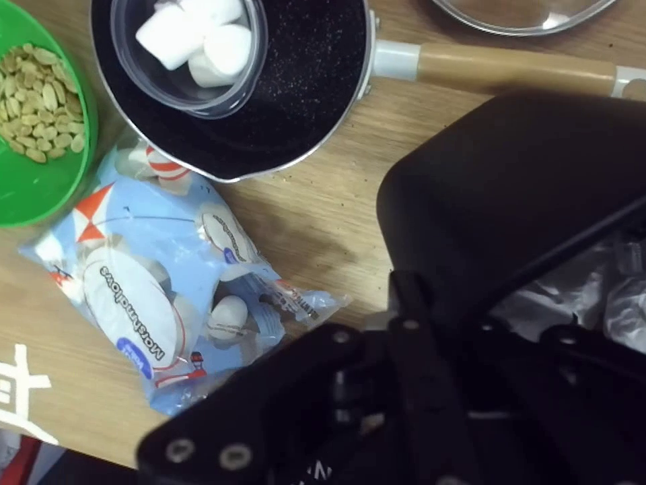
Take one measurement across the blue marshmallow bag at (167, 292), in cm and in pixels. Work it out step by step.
Actual size ≈ 12.6 cm
Edge pixels: (117, 347), (234, 219)
Apparent size = √((234 − 117)² + (347 − 219)²) = 173 px
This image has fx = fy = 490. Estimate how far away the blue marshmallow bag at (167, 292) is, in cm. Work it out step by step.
Depth = focal length × actual size / apparent size = 490 × 12.6 / 173 = 35.7 cm
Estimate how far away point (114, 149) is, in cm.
34.7
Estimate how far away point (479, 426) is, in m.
0.09
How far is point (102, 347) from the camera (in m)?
0.46
